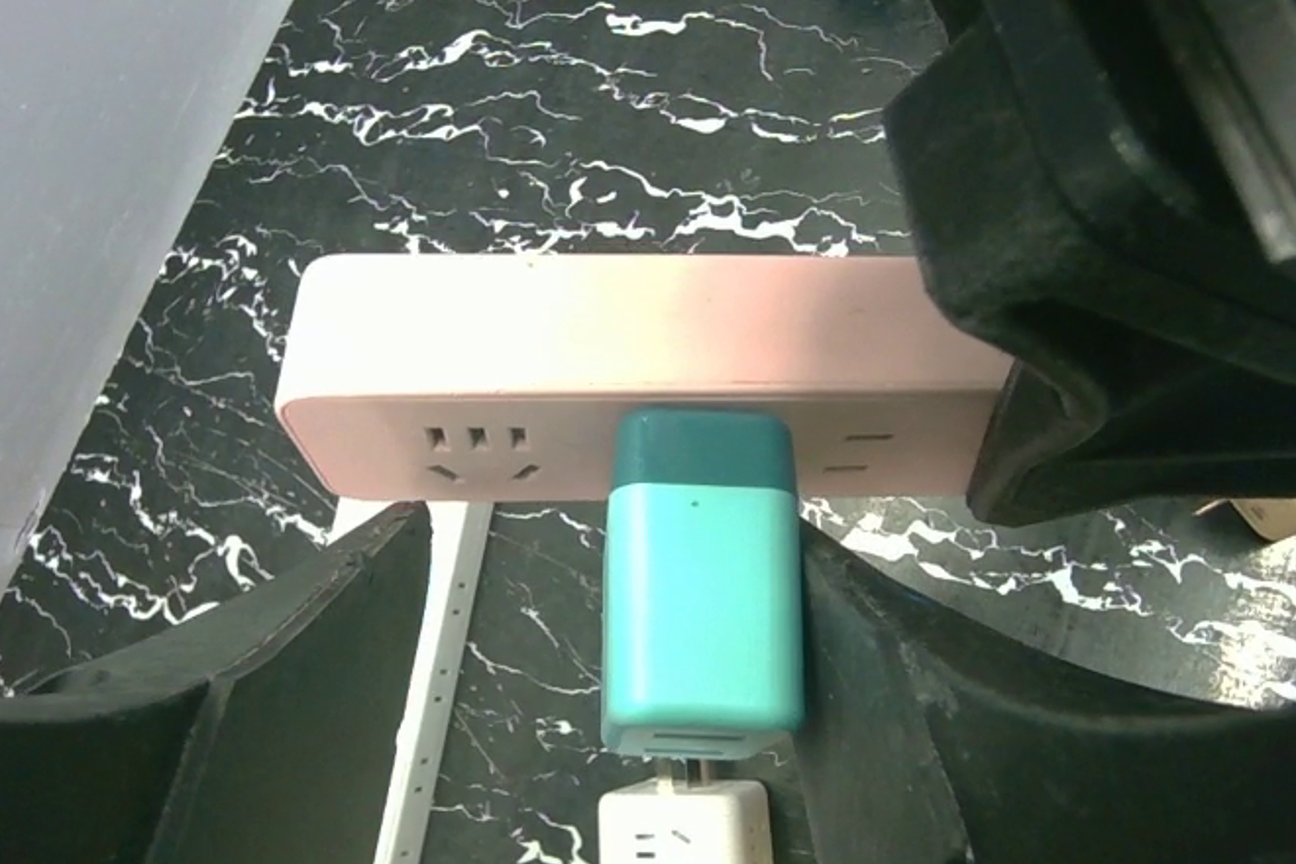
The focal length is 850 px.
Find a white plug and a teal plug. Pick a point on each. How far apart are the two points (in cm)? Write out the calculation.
White plug: pixel (680, 829), depth ~ 31.1 cm
Teal plug: pixel (703, 652), depth ~ 10.8 cm
Offset in the image plane ~ 12.1 cm
Depth offset = 31.1 - 10.8 = 20.3 cm
Distance = sqrt(offset in the image plane**2 + depth offset**2) = sqrt(12.1**2 + 20.3**2) = 23.6 cm
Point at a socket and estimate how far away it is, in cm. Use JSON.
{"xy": [472, 362], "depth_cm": 12.3}
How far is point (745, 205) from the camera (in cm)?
43.5
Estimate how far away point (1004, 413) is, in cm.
12.5
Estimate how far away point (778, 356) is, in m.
0.125
